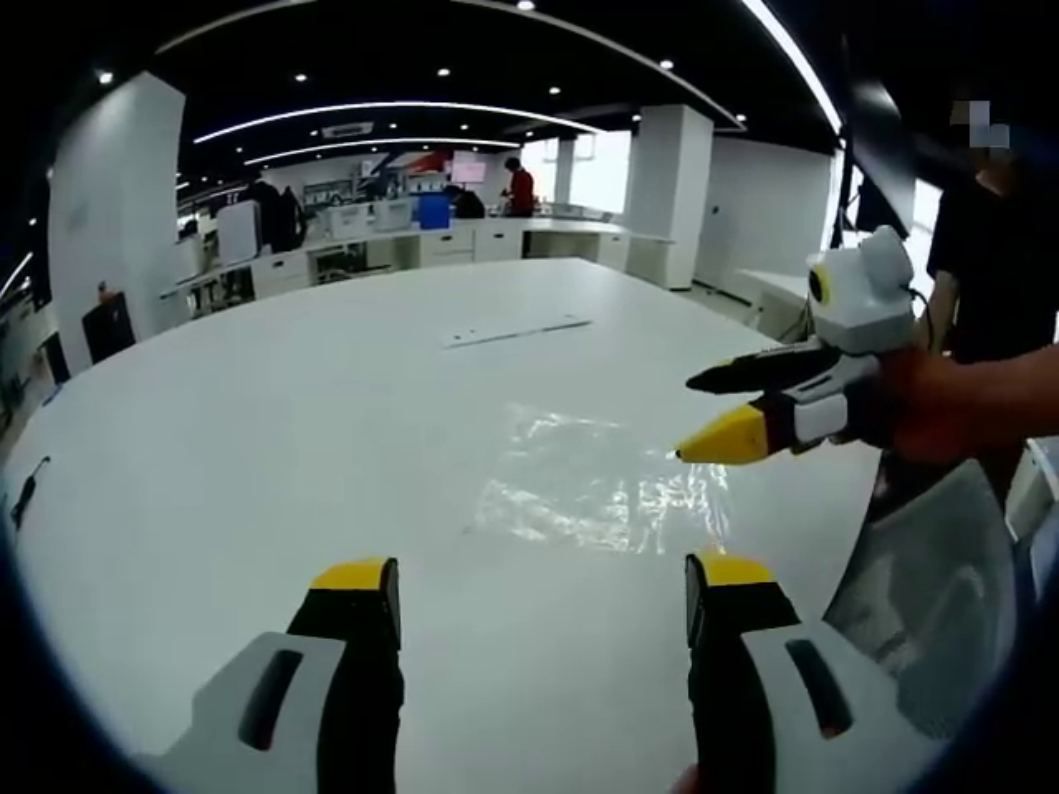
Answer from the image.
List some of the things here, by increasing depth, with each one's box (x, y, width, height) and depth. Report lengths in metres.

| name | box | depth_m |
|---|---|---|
| clear plastic bag | [473, 407, 257, 147] | 0.318 |
| white drawer cabinet | [255, 276, 54, 25] | 1.628 |
| white drawer cabinet | [252, 251, 59, 42] | 1.672 |
| blue box | [419, 194, 31, 36] | 2.208 |
| white drawer cabinet | [419, 228, 56, 38] | 2.365 |
| white drawer cabinet | [473, 223, 50, 38] | 2.552 |
| white drawer cabinet | [596, 233, 34, 38] | 3.251 |

